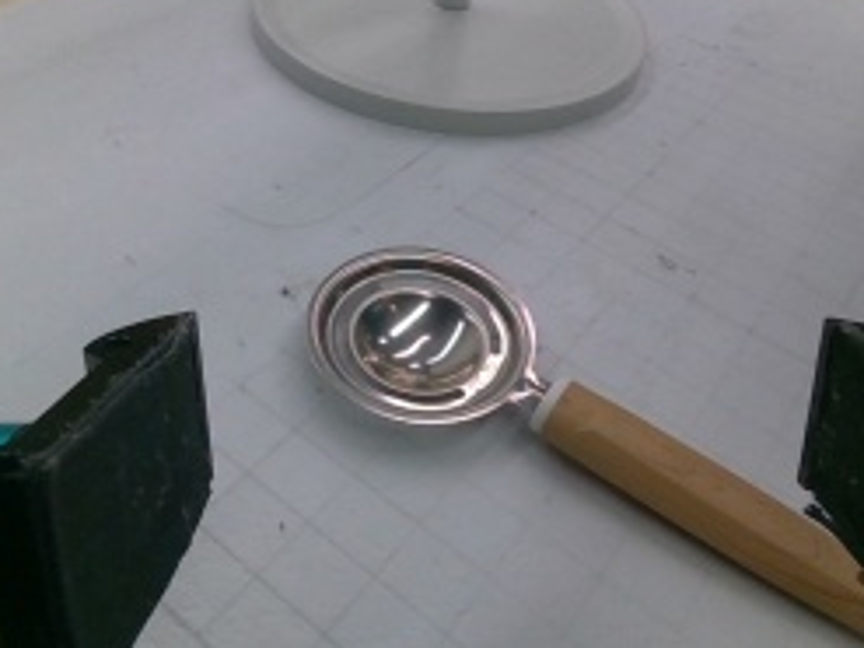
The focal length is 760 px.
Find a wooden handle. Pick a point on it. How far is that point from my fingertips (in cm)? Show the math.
Where the fingertips would meet: pixel (495, 368), depth: about 11.4 cm
Wooden handle: pixel (683, 485), depth: about 20.7 cm
Ahead = object depth - fingertip depth = 20.7 - 11.4 = 9.3 cm
Right of the fingertips: about 6.0 cm
Down from the fingertips: about 3.8 cm
Distance = sqrt(ahead^2 + right^2 + down^2) = sqrt(9.3^2 + 6.0^2 + 3.8^2) = 11.7 cm
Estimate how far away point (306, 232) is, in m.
0.286
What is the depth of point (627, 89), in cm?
37.5
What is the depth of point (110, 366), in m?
0.083
